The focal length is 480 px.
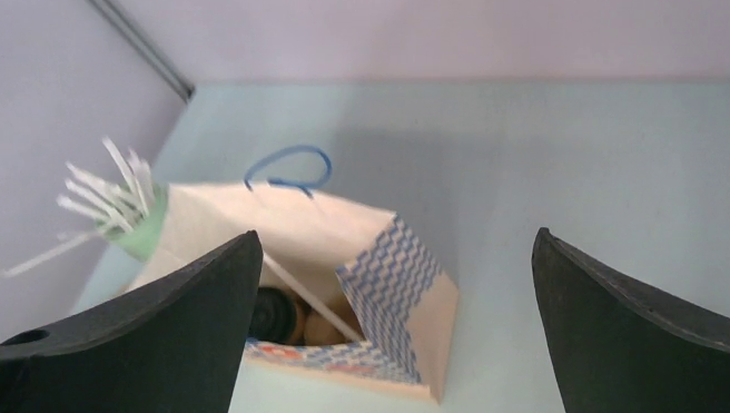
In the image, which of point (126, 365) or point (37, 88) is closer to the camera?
point (126, 365)

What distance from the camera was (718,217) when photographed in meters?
0.590

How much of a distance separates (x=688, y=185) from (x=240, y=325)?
2.252 ft

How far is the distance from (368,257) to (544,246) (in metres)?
0.307

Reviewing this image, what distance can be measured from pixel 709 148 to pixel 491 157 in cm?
30.8

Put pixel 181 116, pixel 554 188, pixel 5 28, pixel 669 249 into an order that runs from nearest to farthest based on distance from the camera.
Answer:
pixel 669 249 < pixel 554 188 < pixel 5 28 < pixel 181 116

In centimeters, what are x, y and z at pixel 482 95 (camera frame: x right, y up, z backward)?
(20.7, 19.5, -82.2)

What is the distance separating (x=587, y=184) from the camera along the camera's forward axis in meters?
0.676

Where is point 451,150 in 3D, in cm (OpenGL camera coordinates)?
(14.4, 9.2, -78.6)

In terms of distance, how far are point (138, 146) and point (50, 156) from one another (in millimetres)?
185

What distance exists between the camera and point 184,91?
1126mm

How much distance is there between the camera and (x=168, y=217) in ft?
1.731

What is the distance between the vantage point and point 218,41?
0.960m

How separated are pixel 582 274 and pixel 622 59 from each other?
0.740 meters

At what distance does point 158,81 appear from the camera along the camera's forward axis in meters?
1.084

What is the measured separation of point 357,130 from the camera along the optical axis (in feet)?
2.879

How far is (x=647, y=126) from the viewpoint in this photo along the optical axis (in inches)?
27.05

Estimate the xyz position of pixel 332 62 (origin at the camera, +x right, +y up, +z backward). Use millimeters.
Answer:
(-61, 274, -914)

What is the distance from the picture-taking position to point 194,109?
3.513ft

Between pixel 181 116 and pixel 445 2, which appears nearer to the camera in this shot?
pixel 445 2

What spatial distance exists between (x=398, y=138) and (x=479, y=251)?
25.9 centimetres

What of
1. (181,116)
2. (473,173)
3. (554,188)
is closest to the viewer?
(554,188)

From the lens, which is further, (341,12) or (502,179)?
(341,12)
